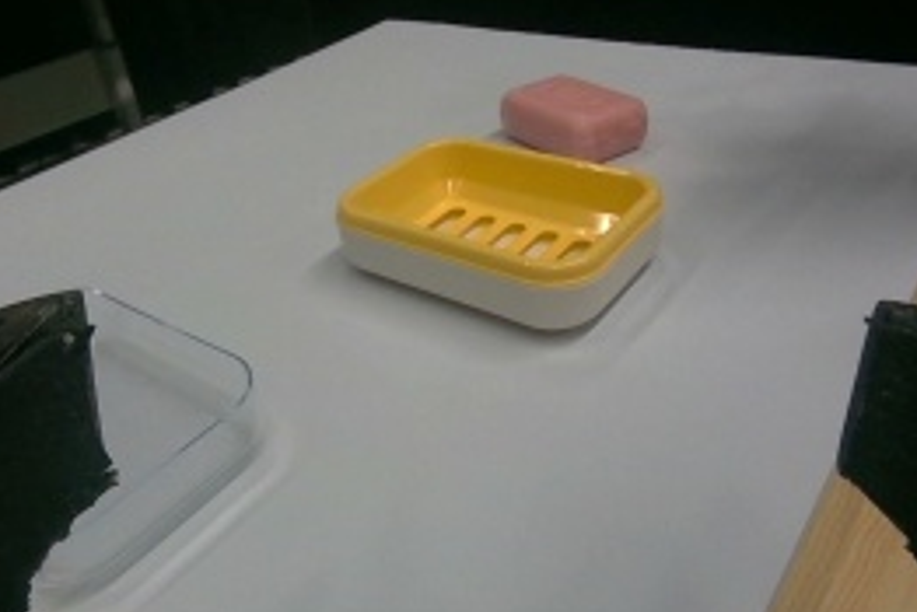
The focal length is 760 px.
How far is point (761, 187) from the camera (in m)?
0.38
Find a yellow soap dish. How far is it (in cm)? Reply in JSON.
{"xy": [498, 225], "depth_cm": 36.3}
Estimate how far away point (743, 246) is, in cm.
34.1
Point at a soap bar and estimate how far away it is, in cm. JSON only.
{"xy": [572, 117], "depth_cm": 41.6}
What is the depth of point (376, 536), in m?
0.23
